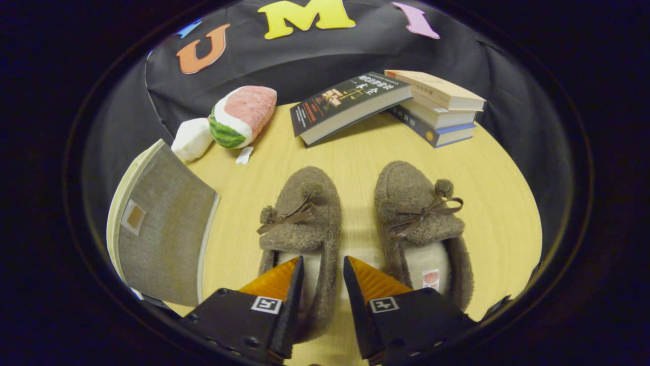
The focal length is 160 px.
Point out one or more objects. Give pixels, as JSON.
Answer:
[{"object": "storage box", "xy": [162, 229]}]

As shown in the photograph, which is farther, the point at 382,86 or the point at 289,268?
the point at 382,86

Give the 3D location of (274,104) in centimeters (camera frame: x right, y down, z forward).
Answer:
(-17.9, -30.0, 45.0)

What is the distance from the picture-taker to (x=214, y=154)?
0.383 metres

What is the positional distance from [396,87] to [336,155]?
0.210 meters

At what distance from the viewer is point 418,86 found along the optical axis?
26.1cm

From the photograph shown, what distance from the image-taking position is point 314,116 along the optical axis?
31.4 centimetres

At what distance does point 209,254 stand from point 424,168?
39.8 cm

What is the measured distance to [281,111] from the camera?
489 mm

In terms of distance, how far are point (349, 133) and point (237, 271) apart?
1.204 ft

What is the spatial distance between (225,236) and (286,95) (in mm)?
621

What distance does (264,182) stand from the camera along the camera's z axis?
27.2 cm

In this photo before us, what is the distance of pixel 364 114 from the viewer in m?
0.286

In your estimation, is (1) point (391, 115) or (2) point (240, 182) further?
(1) point (391, 115)

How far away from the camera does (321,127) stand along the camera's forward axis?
297mm

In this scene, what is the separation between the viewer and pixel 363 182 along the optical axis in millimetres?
242

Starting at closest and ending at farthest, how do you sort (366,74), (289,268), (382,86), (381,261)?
(289,268)
(381,261)
(382,86)
(366,74)

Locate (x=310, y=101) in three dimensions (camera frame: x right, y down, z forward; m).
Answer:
(-0.051, -0.247, 0.368)
